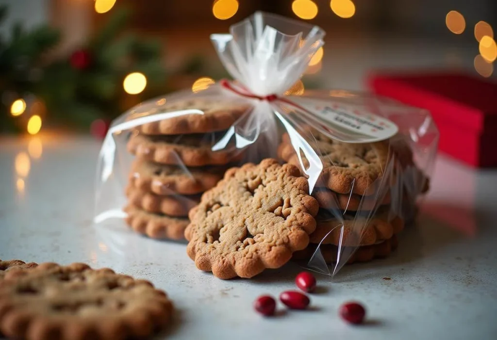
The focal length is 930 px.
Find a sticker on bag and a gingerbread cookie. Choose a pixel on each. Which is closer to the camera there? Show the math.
Sticker on bag: at (346, 121), depth ≈ 52.4 cm
Gingerbread cookie: at (251, 220), depth ≈ 47.2 cm
Compare the depths: 47.2 < 52.4
Closer to the camera: gingerbread cookie
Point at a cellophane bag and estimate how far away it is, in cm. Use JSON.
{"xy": [283, 128], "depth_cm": 52.5}
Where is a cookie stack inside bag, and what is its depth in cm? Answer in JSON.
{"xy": [355, 196], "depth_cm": 48.2}
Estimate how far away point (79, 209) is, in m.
0.583
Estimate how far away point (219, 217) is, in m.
0.483
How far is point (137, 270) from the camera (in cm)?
48.3
